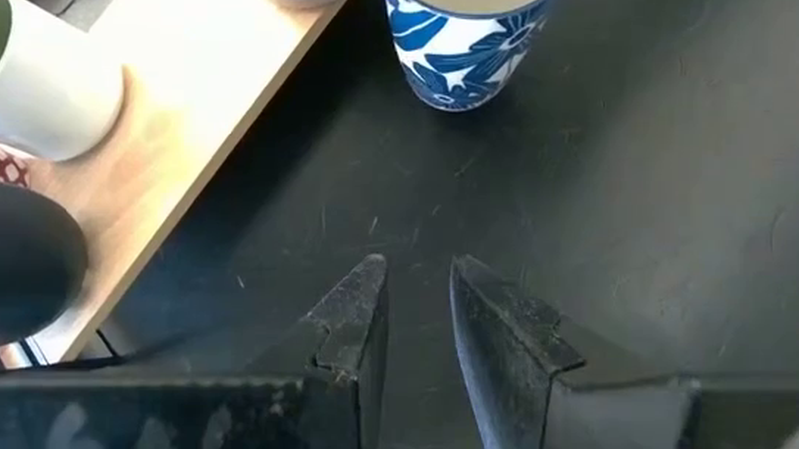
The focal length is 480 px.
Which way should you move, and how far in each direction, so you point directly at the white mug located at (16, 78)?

It needs 23.6cm to the left and 2.1cm up.

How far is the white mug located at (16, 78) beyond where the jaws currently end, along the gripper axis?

20.4cm ahead.

